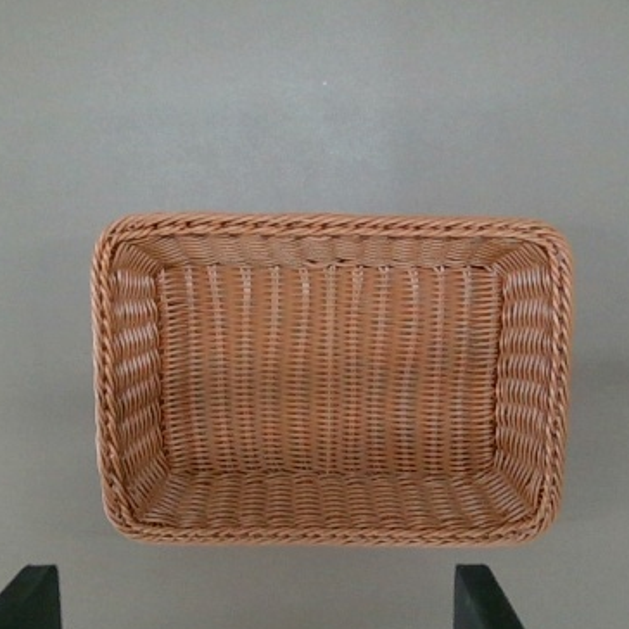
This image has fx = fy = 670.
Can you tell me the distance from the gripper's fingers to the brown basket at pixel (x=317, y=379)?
About 0.381 m.
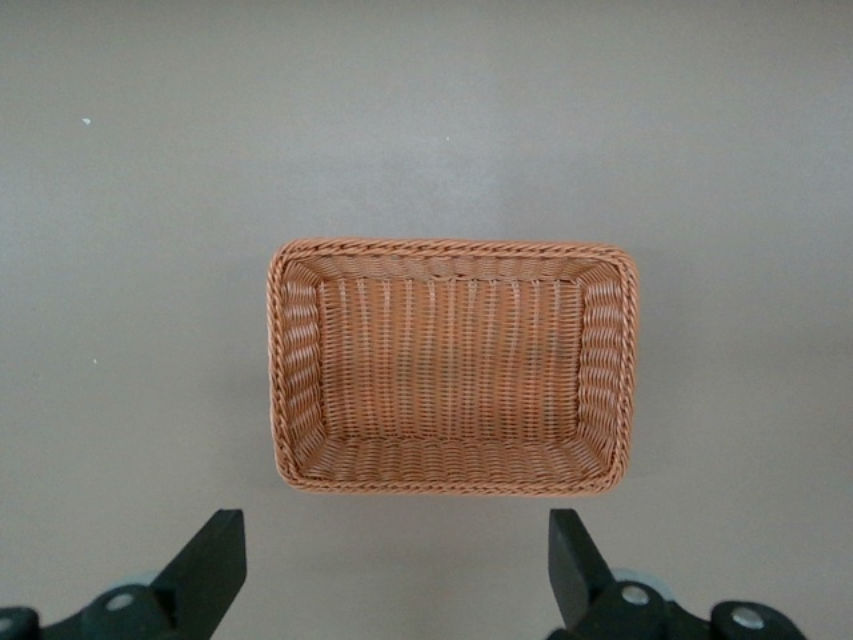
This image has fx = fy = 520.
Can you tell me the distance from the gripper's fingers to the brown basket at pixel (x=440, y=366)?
About 0.380 m.
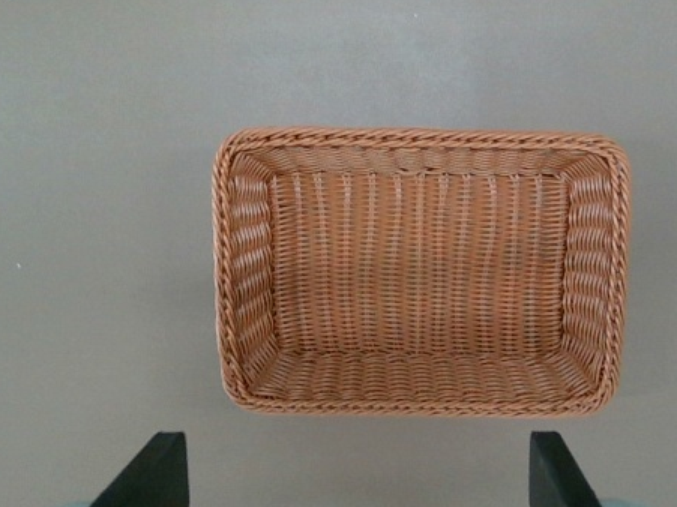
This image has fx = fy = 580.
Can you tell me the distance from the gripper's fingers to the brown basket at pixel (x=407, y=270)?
About 0.381 m.
